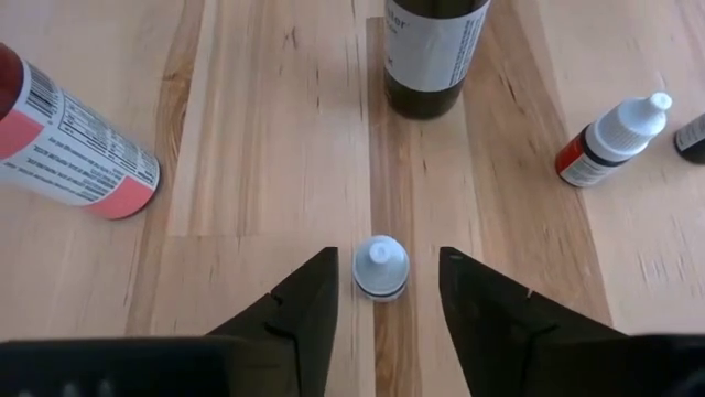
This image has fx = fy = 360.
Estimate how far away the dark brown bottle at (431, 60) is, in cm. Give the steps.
Real span ≈ 3.2 cm
Endpoints: (384, 60), (470, 60)
Span in pixels = 470 - 384 = 86 px
Distance from the camera = focal length * real span / span in pixels = 360 * 3.2 / 86 = 13.4 cm
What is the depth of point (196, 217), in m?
0.15
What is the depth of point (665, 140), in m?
0.15
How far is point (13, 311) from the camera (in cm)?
14.4
